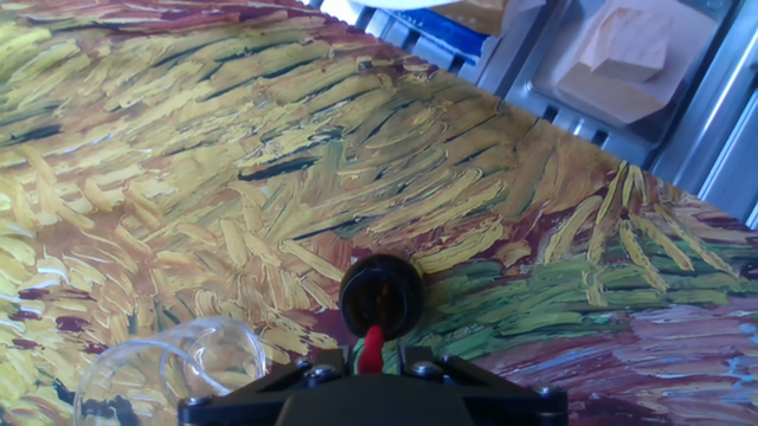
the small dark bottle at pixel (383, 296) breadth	5.3 centimetres
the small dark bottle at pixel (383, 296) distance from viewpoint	31.0 centimetres
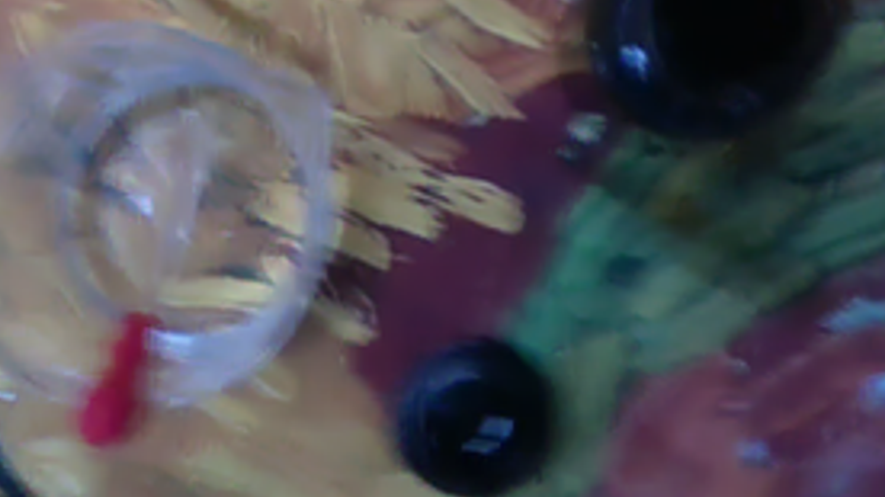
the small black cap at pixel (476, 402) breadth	4.0 centimetres
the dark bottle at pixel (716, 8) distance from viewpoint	30.8 centimetres
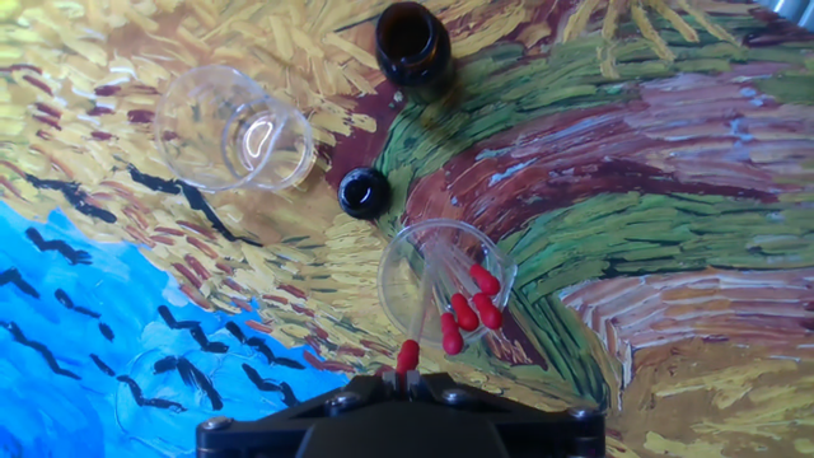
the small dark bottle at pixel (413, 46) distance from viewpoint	39.1 centimetres
